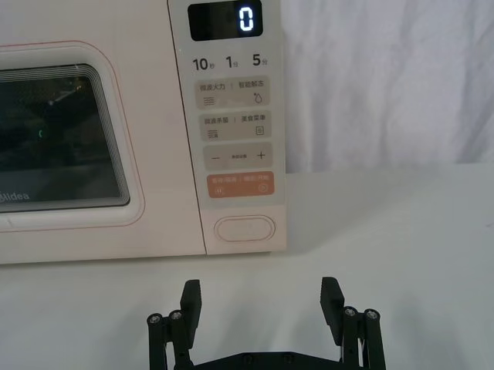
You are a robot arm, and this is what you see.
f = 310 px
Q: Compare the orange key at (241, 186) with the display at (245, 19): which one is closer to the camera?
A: the display
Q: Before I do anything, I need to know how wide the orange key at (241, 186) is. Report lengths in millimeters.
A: about 23 mm
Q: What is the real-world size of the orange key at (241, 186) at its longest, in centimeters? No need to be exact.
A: about 6 cm
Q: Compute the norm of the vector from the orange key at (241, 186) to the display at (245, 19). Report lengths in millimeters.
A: about 132 mm
